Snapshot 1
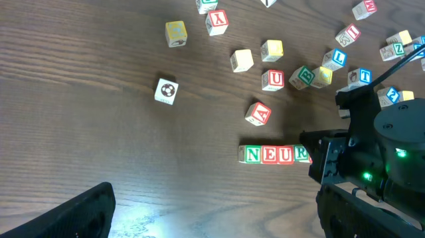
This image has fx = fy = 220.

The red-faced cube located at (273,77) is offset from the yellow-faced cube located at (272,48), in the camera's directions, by 0.00m right, 0.05m down and 0.01m back.
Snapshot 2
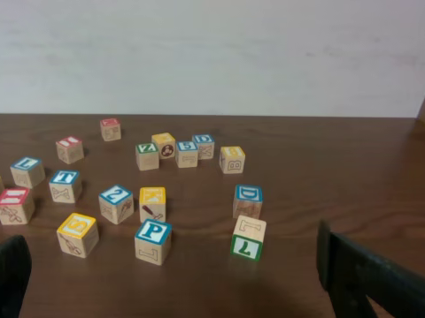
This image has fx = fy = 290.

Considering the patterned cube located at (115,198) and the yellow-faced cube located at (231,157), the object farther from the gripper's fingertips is the yellow-faced cube.
